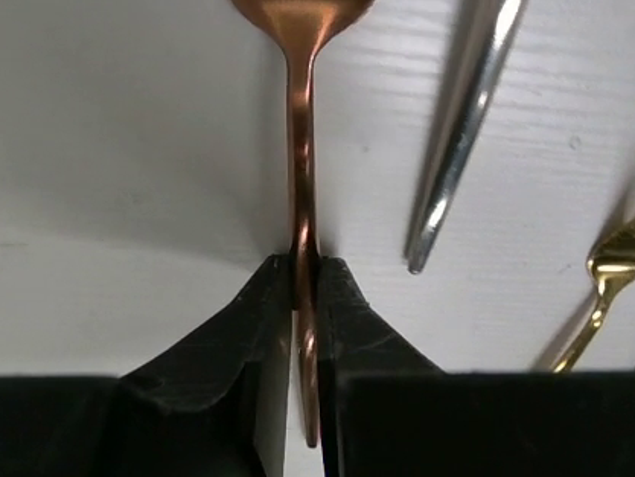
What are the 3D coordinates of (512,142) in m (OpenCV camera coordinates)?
(0.043, -0.021, 0.130)

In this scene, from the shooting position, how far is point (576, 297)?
17.4 cm

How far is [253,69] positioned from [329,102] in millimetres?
17

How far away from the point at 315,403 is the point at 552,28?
0.321 ft

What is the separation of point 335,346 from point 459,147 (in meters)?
0.059

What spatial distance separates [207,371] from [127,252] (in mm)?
71

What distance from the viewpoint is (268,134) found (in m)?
0.122

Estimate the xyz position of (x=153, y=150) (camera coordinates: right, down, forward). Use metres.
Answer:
(-0.034, -0.018, 0.121)

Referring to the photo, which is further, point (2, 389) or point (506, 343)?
point (506, 343)

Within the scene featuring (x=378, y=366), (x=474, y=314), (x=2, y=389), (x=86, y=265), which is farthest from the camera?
(x=474, y=314)

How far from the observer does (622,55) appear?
4.59 inches

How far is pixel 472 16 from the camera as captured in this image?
107mm

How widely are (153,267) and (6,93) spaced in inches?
2.08

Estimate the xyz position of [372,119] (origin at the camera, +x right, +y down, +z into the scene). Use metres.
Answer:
(0.011, -0.025, 0.122)

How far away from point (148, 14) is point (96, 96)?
0.79 inches

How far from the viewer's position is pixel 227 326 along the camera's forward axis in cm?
9.7

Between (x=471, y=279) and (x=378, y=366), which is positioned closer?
(x=378, y=366)

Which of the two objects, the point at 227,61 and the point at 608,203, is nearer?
the point at 227,61

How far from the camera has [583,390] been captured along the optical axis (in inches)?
1.32

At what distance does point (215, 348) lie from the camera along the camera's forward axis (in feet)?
0.291

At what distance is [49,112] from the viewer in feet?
0.371

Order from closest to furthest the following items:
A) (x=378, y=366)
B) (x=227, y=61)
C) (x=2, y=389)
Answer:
(x=2, y=389), (x=378, y=366), (x=227, y=61)

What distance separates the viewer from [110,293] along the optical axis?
0.151 metres
